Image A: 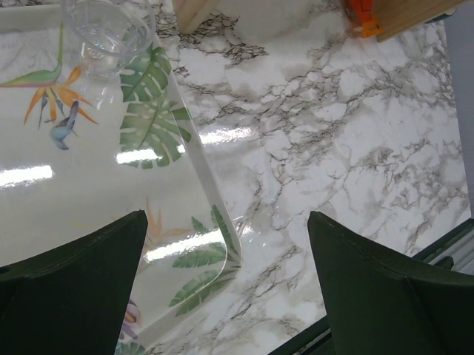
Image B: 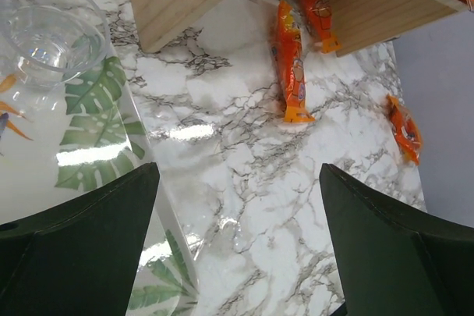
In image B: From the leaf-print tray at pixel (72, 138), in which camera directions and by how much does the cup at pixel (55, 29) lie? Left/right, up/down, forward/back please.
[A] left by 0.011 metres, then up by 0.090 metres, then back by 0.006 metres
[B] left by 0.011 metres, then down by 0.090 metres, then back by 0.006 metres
A
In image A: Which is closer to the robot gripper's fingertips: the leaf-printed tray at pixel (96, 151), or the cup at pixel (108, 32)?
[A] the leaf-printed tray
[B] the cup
A
